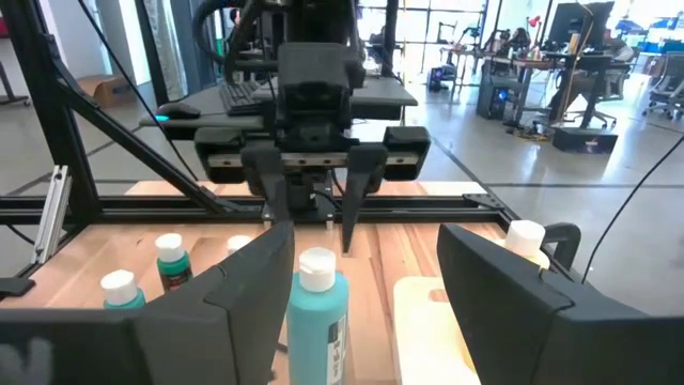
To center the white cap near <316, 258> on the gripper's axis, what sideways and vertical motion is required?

The in-plane displacement from the gripper axis to the white cap near <316, 258> amounts to 2.7 cm left and 7.7 cm down.

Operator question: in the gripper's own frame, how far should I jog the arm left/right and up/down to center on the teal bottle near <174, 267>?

The gripper should go 19.2 cm left and 15.4 cm down.

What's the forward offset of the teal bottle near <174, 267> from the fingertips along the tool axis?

About 23.2 cm.

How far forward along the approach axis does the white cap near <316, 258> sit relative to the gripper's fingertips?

Roughly 12.5 cm ahead of the tips.

